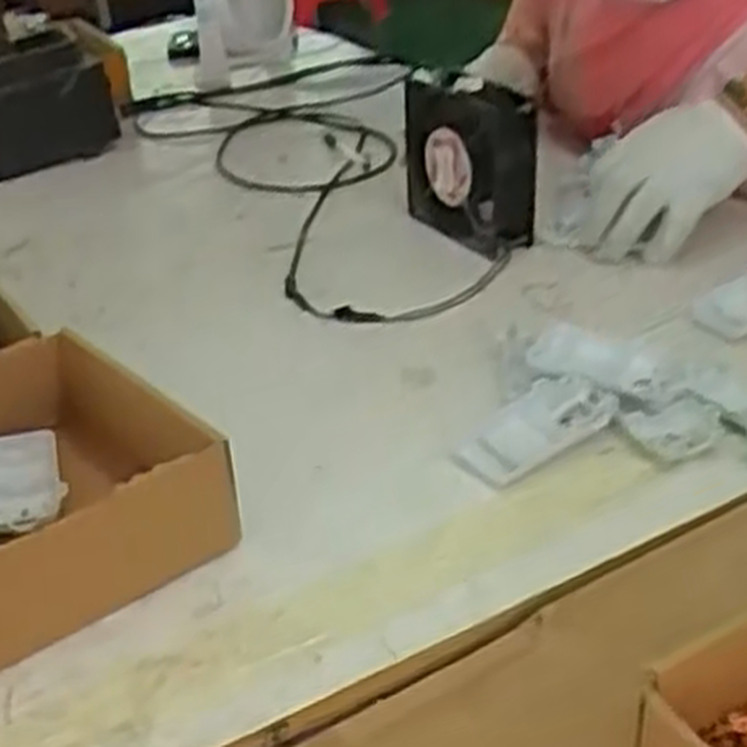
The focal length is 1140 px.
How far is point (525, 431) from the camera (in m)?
0.661
